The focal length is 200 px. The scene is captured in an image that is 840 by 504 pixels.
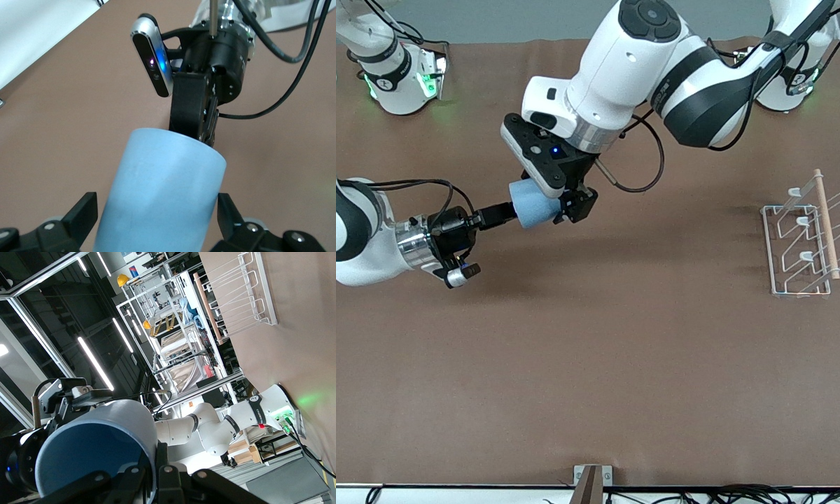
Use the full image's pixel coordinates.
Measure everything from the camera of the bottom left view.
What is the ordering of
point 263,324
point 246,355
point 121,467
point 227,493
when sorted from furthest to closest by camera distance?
point 246,355 → point 263,324 → point 121,467 → point 227,493

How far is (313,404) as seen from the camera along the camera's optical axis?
0.654m

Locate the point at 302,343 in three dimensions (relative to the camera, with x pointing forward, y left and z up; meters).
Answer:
(0.572, -0.377, 0.099)

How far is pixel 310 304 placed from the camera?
1.517ft

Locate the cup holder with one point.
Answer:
(236,294)

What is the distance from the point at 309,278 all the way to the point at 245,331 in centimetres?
63.7

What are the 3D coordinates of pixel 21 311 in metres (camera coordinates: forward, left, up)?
(1.345, 0.990, 0.453)

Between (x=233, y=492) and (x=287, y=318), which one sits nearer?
(x=233, y=492)

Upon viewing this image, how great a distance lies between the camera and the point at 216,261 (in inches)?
37.63

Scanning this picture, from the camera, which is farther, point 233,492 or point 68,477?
point 68,477

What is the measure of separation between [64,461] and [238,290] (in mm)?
920

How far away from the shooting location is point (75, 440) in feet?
0.547

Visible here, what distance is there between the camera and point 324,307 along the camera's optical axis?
1.388 ft

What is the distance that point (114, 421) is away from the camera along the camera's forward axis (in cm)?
13.0

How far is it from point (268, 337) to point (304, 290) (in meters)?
0.341

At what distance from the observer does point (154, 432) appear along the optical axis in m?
0.165

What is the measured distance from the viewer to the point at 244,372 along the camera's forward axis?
1.561 m

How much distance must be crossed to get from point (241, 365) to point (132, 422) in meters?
1.506
